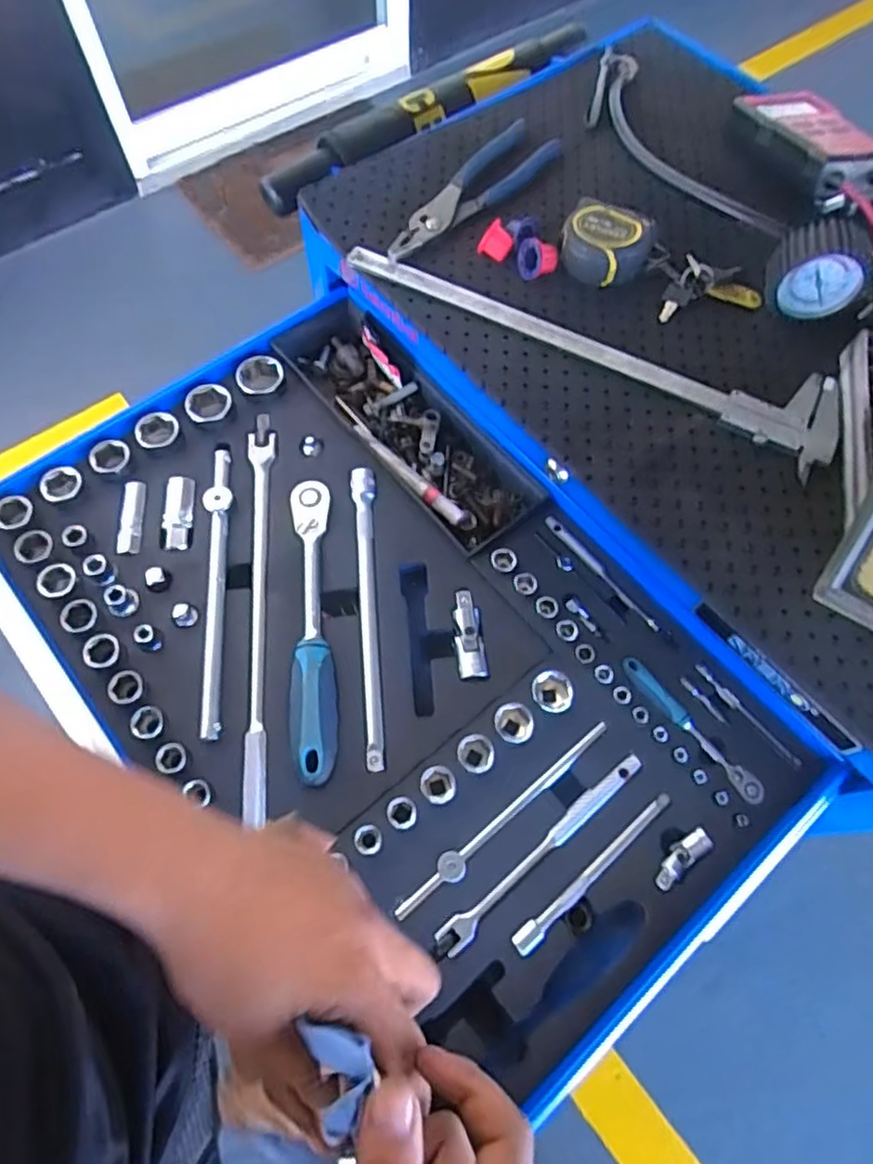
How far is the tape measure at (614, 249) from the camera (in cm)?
54.4
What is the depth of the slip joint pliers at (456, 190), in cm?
57.8
